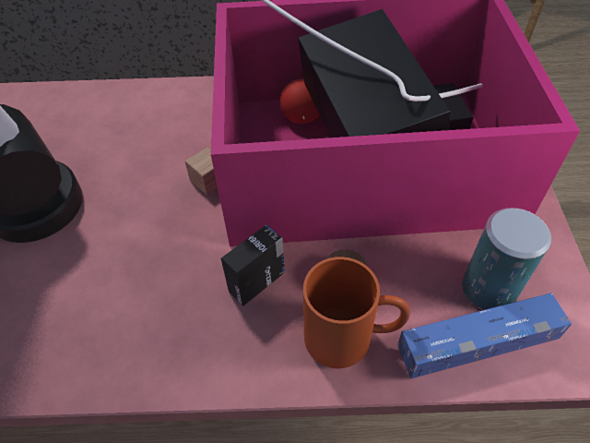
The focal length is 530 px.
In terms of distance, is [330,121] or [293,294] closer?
[293,294]

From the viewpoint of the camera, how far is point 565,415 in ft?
3.944

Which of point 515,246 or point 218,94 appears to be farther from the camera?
point 218,94

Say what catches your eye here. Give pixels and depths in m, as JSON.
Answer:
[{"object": "cube", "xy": [202, 171], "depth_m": 0.726}, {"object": "can", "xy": [505, 257], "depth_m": 0.546}, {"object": "mug", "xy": [343, 301], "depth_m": 0.620}, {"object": "box", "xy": [482, 335], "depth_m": 0.573}]

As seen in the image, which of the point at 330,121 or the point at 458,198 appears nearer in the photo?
the point at 458,198

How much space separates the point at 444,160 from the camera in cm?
59.6

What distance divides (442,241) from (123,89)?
583 mm

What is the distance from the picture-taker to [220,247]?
69.7cm

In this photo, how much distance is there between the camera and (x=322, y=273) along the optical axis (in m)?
0.564

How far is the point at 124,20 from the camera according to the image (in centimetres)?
110.4

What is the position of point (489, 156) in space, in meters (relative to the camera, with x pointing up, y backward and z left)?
(0.073, -0.596, -0.218)

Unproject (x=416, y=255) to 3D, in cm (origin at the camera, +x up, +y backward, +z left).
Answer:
(-4.3, -68.4, -15.6)

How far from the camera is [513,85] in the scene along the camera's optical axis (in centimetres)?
69.4

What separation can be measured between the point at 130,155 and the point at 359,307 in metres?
0.428

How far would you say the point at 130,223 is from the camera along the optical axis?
2.379 feet

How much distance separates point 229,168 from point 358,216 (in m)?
0.181

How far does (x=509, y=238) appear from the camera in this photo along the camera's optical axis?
0.548m

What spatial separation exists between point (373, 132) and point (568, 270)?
0.304 m
